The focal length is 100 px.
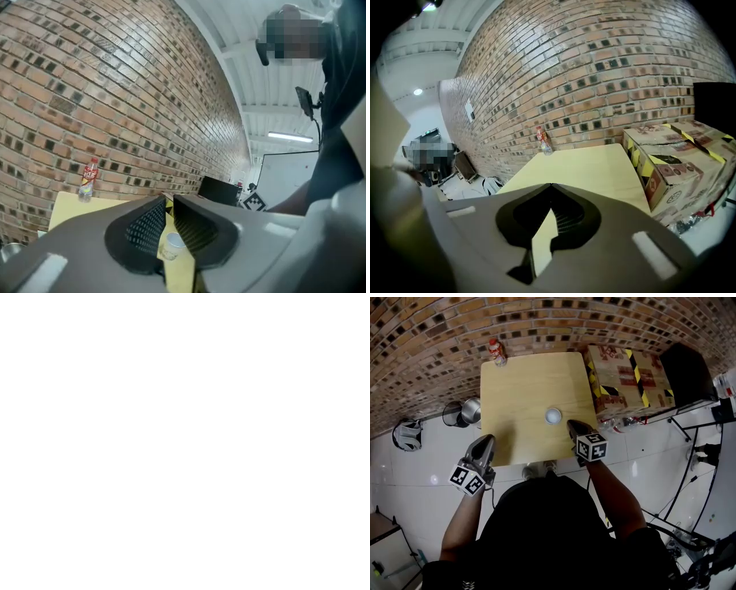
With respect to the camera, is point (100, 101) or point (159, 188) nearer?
point (100, 101)

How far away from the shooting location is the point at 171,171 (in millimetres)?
795

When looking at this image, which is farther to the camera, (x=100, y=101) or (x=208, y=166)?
(x=208, y=166)

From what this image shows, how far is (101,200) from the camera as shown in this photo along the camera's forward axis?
0.411 metres

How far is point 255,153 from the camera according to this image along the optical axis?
401.4 centimetres

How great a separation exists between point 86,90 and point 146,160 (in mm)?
494

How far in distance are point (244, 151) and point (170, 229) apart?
3312 mm

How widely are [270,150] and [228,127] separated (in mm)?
3533

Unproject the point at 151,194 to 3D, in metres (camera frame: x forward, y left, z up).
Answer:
(0.680, 0.219, -0.341)

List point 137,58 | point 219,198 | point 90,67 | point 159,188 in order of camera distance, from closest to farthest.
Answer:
point 90,67 < point 137,58 < point 159,188 < point 219,198

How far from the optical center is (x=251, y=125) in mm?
3147

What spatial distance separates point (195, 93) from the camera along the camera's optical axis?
2.884 ft

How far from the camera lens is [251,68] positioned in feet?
4.933

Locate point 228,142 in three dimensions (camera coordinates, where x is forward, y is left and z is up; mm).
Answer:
(1720, -771, 59)

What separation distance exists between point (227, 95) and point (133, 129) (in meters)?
1.522

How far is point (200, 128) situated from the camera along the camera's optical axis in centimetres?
100.7

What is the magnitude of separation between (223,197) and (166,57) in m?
1.371

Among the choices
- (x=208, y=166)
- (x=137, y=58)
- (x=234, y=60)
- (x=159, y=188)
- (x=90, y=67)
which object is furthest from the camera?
(x=234, y=60)

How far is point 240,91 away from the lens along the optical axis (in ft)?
7.064

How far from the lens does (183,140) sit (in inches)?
33.23

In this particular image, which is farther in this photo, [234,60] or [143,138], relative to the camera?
[234,60]

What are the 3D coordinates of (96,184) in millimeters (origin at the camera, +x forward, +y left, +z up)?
(408, 429, -191)

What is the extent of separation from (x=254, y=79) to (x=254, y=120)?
4.902 feet
